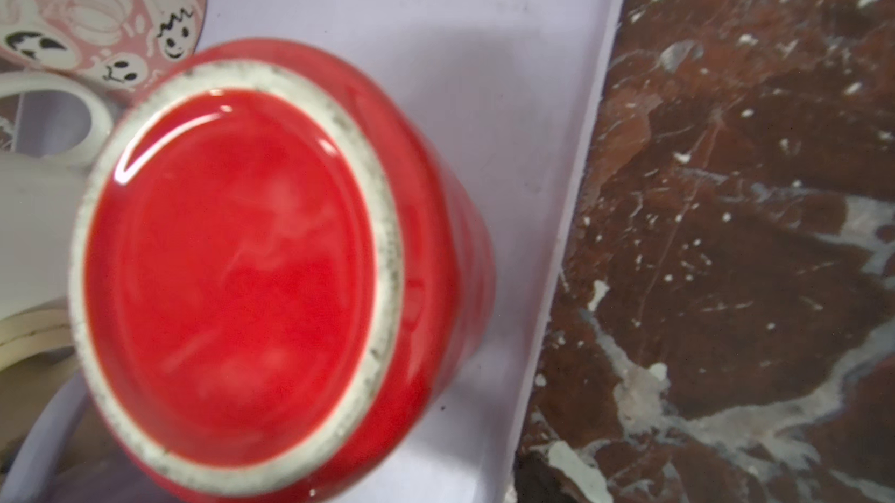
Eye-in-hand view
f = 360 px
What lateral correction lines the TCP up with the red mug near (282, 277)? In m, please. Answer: 0.019 m left.
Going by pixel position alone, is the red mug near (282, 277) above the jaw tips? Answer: Yes.
